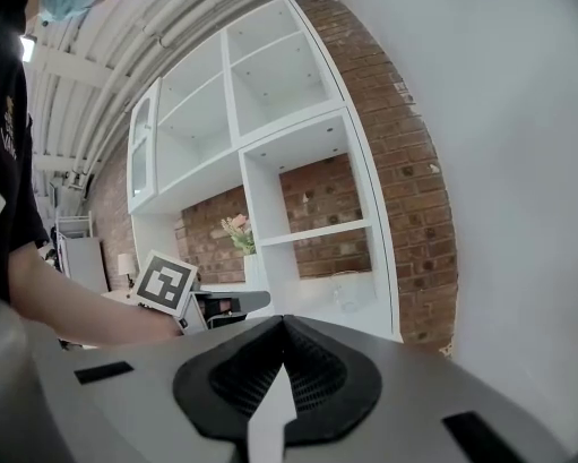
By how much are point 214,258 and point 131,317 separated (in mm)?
777

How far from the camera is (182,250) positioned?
0.992m

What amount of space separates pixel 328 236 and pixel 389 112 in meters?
0.562

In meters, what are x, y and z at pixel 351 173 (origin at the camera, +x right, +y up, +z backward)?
(0.239, 0.221, -0.620)

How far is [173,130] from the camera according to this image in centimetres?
63.2

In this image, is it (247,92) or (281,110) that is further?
(281,110)

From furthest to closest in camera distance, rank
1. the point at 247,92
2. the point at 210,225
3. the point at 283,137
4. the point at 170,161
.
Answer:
the point at 210,225 → the point at 170,161 → the point at 247,92 → the point at 283,137

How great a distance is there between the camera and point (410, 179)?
54.8 cm

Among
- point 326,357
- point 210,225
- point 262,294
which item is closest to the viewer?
point 326,357

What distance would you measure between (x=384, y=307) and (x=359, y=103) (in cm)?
74.2

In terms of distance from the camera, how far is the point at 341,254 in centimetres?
65.7

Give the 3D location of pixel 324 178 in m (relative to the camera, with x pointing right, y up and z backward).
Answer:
(0.140, 0.211, -0.659)

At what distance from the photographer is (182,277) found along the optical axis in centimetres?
18.0

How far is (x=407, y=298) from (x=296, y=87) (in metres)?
0.948

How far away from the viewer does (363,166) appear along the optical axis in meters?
0.323

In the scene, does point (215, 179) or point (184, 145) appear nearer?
point (215, 179)

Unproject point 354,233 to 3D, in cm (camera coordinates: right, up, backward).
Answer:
(25.1, -0.9, -63.5)

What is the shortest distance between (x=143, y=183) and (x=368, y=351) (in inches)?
35.30

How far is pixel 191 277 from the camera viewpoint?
0.607 feet

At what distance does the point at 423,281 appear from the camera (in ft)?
1.795

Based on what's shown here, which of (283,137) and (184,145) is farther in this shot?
(184,145)

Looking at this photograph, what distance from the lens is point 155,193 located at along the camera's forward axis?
0.559 m

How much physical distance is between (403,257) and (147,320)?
727 mm
